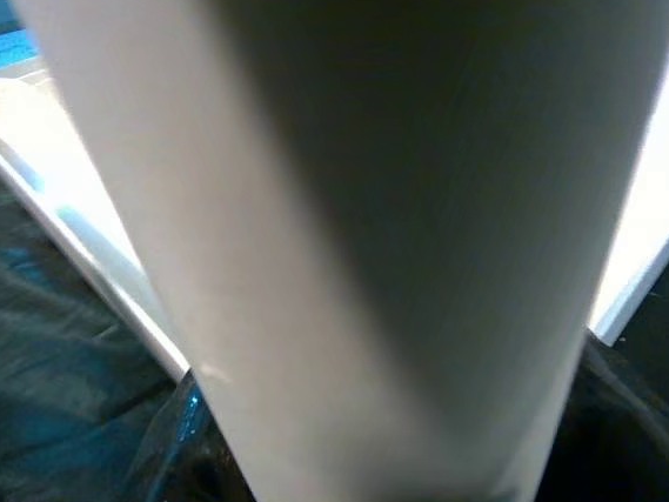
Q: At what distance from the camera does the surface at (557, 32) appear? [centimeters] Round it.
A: about 5 cm
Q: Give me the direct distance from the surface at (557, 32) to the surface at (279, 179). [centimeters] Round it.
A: about 3 cm
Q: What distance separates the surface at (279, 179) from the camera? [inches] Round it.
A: about 2 in
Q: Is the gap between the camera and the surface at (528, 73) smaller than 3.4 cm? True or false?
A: false
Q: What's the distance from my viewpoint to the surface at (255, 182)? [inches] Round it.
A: about 2 in
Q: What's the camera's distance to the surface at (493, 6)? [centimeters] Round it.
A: about 4 cm
